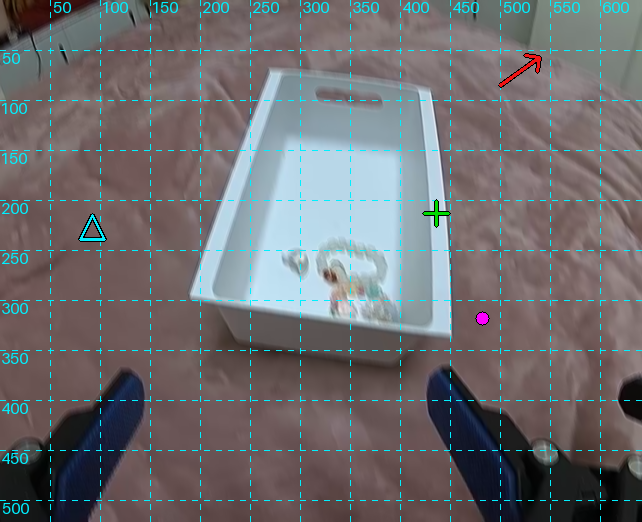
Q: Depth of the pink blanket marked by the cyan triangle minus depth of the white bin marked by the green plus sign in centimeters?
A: 8.9
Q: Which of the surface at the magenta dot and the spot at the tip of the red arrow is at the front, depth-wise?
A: surface at the magenta dot
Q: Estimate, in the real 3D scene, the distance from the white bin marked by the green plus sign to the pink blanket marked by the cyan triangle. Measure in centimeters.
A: 37.2
